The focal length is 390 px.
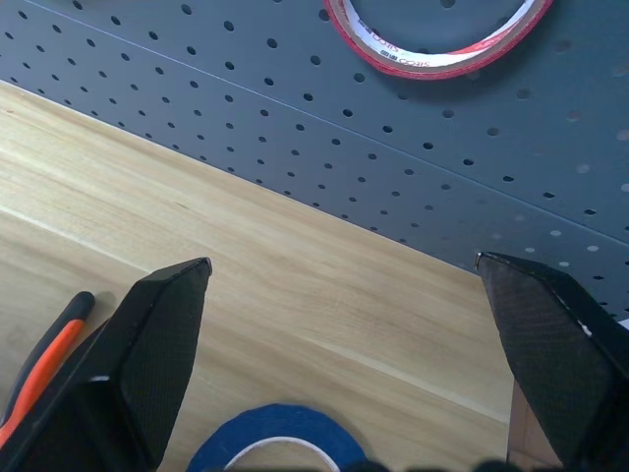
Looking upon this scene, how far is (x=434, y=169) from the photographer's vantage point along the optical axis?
0.23 metres

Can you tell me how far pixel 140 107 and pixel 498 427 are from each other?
0.32 metres

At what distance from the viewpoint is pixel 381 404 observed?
0.795 ft

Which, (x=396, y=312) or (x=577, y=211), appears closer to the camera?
(x=577, y=211)

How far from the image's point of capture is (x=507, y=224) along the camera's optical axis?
9.65 inches

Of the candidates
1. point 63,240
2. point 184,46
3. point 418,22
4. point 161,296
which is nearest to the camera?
point 161,296

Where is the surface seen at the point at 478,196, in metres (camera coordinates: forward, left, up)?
(0.234, -0.102, 0.024)

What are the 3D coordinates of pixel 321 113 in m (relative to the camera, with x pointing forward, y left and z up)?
(0.225, -0.007, 0.071)

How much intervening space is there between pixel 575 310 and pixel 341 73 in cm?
16.4

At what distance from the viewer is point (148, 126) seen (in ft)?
0.93

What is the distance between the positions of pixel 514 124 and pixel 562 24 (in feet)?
0.16

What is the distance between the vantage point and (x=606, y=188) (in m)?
0.20

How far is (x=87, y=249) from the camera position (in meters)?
0.26

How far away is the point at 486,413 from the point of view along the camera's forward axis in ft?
0.82

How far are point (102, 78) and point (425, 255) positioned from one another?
0.865 ft

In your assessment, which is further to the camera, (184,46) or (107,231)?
(107,231)

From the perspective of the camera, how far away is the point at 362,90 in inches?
7.98

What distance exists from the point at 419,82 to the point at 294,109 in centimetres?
7.4

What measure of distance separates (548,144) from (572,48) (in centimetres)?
5.0

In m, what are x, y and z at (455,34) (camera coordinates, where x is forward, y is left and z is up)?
(0.161, -0.061, 0.084)

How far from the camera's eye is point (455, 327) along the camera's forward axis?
281mm

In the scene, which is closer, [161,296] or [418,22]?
[161,296]

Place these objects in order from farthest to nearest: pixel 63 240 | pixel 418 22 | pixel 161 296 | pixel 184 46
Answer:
pixel 63 240
pixel 184 46
pixel 418 22
pixel 161 296
